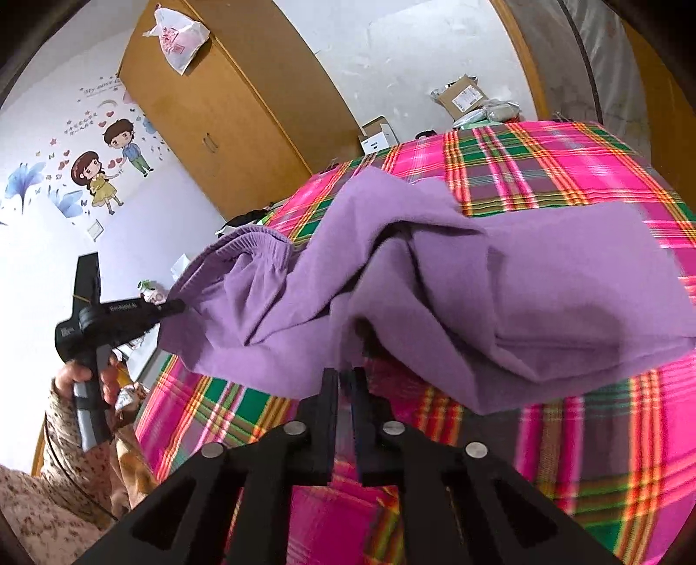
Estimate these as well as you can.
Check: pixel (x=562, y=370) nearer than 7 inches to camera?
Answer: yes
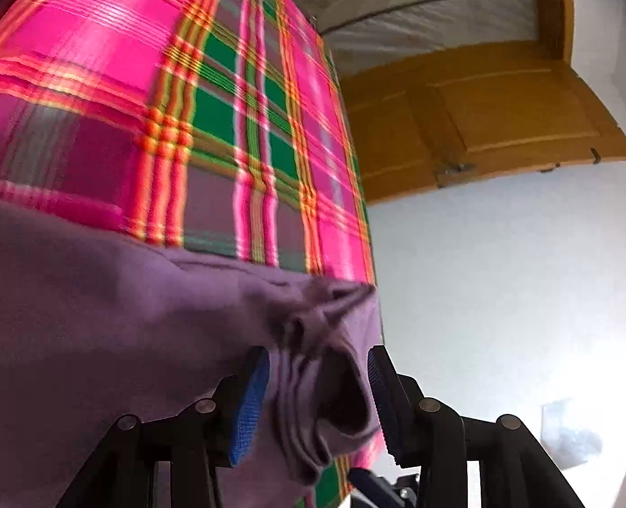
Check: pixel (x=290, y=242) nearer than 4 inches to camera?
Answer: no
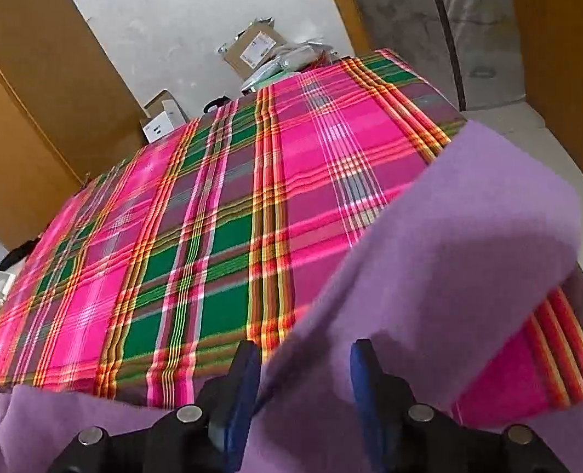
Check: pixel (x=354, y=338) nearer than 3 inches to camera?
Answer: no
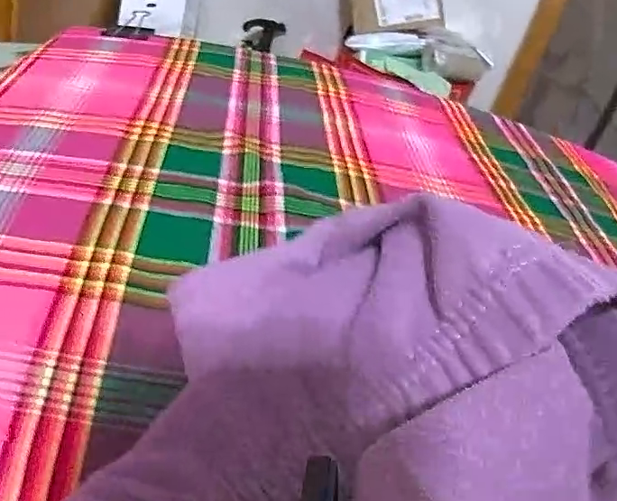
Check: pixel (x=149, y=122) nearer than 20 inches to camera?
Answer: yes
